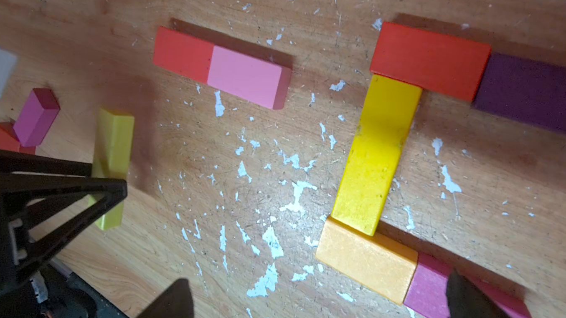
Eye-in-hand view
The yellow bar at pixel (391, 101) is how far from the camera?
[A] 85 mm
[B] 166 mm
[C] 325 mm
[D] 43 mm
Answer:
[B] 166 mm
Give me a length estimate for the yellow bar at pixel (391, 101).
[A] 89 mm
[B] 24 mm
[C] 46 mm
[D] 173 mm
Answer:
[A] 89 mm
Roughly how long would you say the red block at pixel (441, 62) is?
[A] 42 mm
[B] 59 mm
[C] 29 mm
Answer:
[B] 59 mm
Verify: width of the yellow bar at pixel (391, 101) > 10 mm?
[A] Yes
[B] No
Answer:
[A] Yes
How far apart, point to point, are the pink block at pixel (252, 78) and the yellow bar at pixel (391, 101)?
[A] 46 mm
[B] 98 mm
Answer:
[B] 98 mm
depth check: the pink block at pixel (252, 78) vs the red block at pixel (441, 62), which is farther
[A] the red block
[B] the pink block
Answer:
[B] the pink block
